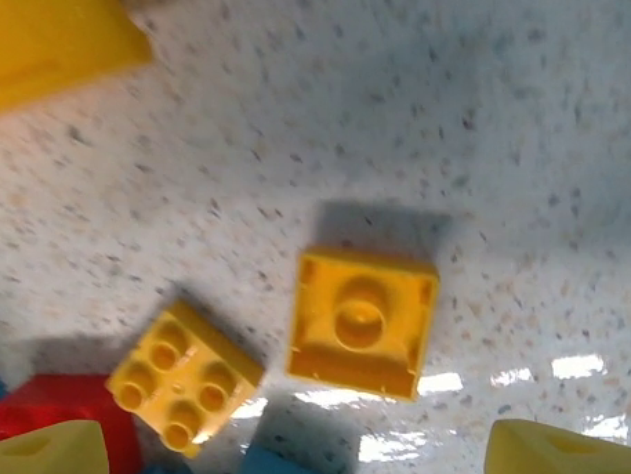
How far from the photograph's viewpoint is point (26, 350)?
0.158 meters

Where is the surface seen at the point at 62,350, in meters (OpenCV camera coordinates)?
(-0.075, 0.034, 0.156)

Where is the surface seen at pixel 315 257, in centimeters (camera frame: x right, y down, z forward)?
(0.0, 0.5, 12.5)

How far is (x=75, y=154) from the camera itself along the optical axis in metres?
0.141

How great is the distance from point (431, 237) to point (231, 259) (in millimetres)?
51

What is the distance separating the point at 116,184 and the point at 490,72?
3.78 inches

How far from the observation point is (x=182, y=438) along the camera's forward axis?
14.3 cm

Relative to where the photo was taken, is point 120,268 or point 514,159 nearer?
point 514,159

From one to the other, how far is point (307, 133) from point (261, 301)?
0.148 ft

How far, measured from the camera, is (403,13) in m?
0.121

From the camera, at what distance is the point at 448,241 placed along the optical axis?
0.131 metres

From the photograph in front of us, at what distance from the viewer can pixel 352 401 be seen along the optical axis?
14.4cm

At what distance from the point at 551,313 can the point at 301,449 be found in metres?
0.076

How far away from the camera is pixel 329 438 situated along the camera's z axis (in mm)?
148

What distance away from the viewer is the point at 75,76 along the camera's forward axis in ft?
0.354

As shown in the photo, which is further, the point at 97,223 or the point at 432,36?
the point at 97,223

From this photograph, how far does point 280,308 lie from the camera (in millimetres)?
142

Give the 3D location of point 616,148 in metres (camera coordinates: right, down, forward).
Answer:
(0.065, -0.019, 0.121)

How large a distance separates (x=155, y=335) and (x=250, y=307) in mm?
26

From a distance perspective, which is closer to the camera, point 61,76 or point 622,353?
point 61,76

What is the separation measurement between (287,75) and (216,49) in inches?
0.74
